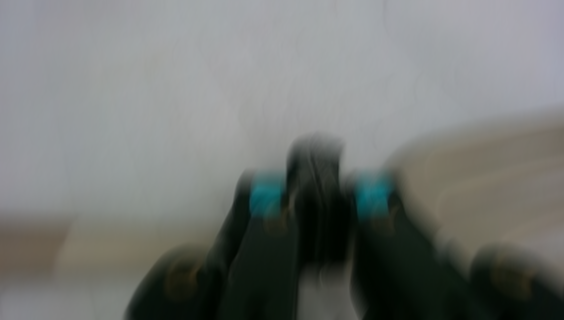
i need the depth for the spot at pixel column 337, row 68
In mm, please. 145 mm
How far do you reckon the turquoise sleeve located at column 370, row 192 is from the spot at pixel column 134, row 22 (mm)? 155 mm
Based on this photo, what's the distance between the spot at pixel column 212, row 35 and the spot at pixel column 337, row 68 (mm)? 69 mm
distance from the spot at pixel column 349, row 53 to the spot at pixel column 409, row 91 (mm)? 36 mm
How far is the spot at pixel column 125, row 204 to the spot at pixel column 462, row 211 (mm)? 115 mm
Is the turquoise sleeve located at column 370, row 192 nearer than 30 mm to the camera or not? no
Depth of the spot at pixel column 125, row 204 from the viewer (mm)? 104 mm
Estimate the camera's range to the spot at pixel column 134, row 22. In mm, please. 156 mm
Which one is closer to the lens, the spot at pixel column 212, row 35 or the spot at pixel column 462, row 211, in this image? the spot at pixel column 462, row 211
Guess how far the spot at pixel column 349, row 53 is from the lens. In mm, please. 151 mm
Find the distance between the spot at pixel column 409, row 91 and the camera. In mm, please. 139 mm
